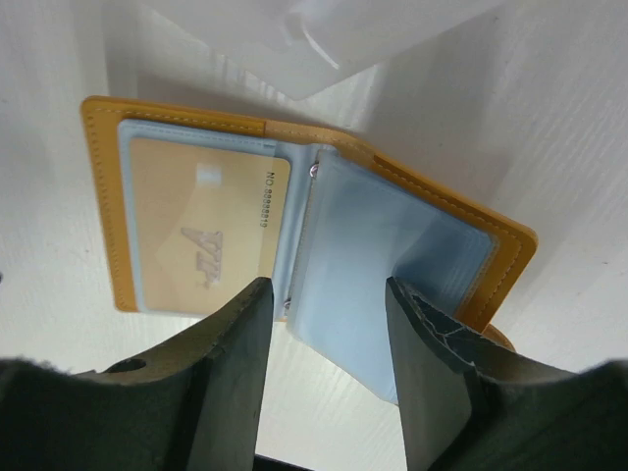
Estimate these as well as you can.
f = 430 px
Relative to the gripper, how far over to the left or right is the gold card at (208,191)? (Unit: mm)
42 mm to the left

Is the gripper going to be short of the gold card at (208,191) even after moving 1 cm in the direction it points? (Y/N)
Y

